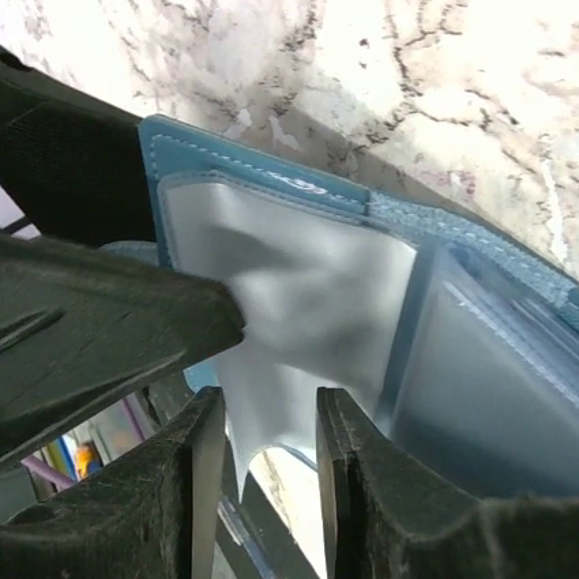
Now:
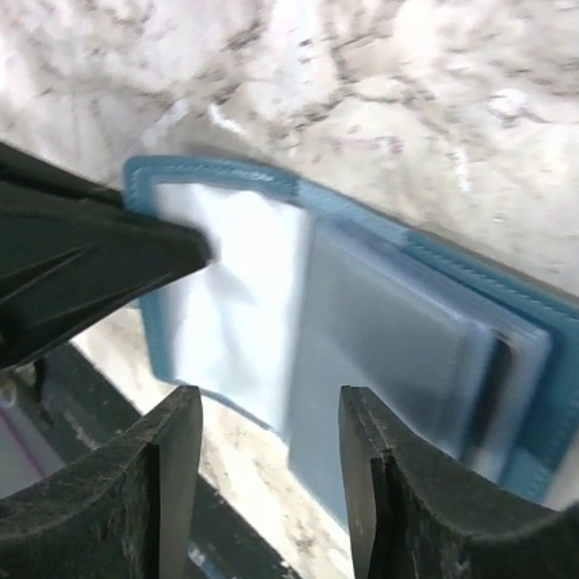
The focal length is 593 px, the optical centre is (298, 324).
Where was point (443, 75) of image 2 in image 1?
[533, 90]
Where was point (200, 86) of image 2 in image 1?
[262, 94]
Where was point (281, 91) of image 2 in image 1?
[339, 104]
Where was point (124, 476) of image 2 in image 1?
on the gripper
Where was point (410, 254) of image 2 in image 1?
moved
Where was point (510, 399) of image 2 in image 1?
out of view
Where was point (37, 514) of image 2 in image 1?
on the gripper
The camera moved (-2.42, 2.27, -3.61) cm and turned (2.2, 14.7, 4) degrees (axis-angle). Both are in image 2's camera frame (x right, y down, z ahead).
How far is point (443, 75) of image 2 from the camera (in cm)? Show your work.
In image 1: (533, 90)
Lens distortion: small
With the camera's turn undone = (533, 90) rotated by (-2.2, -14.7, -4) degrees = (354, 120)
Shift in x = 354 - 443 = -89 px
Pixels from centre = 354 - 298 = 56 px
Depth = (focal length * move right - pixels from centre * move ahead) / shift = (593 * (-2.42) - 56 * (-3.61)) / (-89) = (-1435.06 - (-202.16)) / (-89) = -1232.9 / (-89) = 13.9 cm
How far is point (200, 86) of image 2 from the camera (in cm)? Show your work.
In image 1: (262, 94)
Lens distortion: small
With the camera's turn undone = (262, 94) rotated by (-2.2, -14.7, -4) degrees = (89, 117)
Shift in x = 89 - 200 = -111 px
Pixels from centre = 89 - 298 = -209 px
Depth = (focal length * move right - pixels from centre * move ahead) / shift = (593 * (-2.42) - (-209) * (-3.61)) / (-111) = (-1435.06 - 754.49) / (-111) = -2189.55 / (-111) = 19.7 cm
